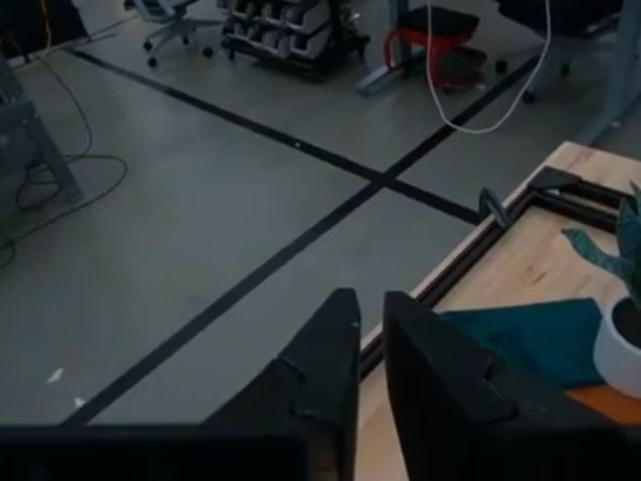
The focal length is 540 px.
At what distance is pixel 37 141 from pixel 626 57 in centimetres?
279.9

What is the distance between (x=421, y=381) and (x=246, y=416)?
0.031 m

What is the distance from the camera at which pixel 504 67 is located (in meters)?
3.147

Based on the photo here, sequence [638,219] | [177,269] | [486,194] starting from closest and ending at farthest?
[638,219] → [486,194] → [177,269]

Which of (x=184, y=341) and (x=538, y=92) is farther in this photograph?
(x=538, y=92)

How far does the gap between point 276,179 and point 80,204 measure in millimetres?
1021

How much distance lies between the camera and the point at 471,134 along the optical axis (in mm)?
2698

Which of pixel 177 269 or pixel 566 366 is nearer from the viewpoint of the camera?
pixel 566 366

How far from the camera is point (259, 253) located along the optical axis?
225.5 cm

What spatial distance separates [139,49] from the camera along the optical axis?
173.82 inches

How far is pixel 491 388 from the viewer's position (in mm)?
66

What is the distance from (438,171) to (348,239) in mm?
607

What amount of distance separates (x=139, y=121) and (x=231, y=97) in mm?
599

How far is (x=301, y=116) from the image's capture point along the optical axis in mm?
3145

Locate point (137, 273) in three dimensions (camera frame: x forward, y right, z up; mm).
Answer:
(2286, -771, -136)

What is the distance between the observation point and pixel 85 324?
82.43 inches

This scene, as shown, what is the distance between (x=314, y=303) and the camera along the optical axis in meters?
1.993

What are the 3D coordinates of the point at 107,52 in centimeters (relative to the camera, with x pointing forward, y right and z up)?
(447.0, -178.1, 157.4)

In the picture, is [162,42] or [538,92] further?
[162,42]

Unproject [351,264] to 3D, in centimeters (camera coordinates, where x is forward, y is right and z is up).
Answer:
(211.1, 12.1, -9.3)

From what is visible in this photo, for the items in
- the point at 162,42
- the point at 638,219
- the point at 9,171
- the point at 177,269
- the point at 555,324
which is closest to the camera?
the point at 638,219

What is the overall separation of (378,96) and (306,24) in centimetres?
72.9

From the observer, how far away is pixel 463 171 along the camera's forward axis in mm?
2474
